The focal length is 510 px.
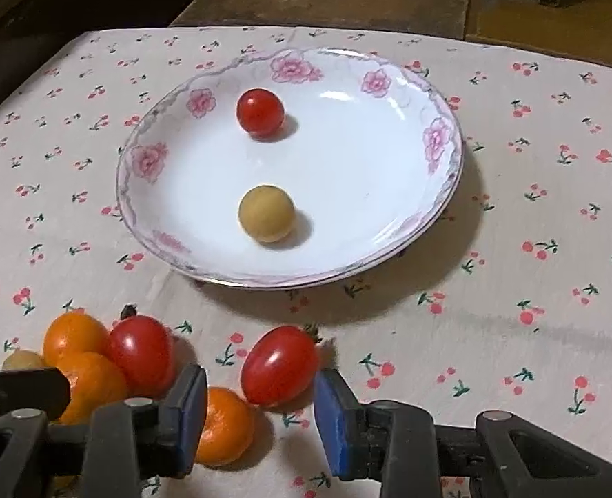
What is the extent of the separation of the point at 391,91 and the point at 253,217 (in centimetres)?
12.5

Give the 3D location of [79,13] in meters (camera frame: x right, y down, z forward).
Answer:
(-0.238, -0.257, 0.474)

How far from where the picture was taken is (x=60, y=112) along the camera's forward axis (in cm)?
37.5

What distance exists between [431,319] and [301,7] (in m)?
0.344

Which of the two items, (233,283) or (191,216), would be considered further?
(191,216)

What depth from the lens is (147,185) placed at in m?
0.278

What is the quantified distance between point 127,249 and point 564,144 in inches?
10.73

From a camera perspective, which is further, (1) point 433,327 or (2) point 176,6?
(2) point 176,6

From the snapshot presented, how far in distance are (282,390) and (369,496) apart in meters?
0.057

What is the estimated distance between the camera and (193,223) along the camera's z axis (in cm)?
27.3

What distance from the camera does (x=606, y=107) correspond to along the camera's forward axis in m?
0.304

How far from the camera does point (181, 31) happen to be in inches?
16.91

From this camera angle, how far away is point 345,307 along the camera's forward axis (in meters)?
0.243

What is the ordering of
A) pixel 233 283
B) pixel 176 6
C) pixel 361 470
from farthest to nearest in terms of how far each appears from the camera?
pixel 176 6 → pixel 233 283 → pixel 361 470

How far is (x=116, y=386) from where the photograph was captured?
194 mm

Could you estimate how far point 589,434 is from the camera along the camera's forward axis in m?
0.189

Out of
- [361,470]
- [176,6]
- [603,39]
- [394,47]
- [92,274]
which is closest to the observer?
[361,470]

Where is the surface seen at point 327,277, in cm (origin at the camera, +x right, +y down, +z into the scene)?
(0.9, 1.2, 21.2)

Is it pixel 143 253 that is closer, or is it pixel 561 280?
pixel 561 280

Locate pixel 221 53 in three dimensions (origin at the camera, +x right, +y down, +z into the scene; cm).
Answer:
(-6.7, -16.1, 39.7)

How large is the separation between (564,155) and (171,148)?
9.49 inches

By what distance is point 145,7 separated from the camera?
58.1cm

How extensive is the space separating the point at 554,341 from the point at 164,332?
17.9 cm
